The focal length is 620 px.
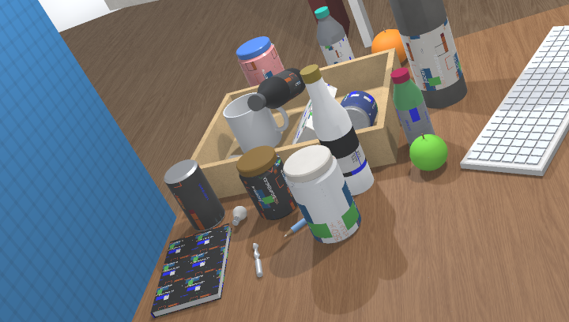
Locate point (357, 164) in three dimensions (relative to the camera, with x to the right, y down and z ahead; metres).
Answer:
(0.120, 0.006, 1.009)

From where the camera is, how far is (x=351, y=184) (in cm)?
102.6

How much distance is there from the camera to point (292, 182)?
0.910m

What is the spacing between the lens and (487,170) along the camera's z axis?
94.9cm

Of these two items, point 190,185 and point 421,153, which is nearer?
point 421,153

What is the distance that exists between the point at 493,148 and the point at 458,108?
0.181 metres

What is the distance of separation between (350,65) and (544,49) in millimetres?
379

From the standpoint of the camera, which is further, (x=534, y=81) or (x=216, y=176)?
(x=216, y=176)

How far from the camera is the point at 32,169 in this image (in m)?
1.310

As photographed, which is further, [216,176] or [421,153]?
[216,176]

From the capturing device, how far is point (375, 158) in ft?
3.510

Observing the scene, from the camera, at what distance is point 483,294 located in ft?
2.508

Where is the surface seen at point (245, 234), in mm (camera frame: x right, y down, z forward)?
(-68, 128, 1071)

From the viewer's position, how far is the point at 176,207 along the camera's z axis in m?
2.502

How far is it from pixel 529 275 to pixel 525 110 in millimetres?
351

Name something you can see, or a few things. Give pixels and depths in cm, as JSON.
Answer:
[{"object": "bottle", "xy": [277, 90], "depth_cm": 116.6}, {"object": "can", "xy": [194, 195], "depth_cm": 108.6}, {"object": "keyboard", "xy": [544, 100], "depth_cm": 101.3}]

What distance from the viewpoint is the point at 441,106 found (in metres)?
1.150

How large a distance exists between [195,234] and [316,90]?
14.05 inches
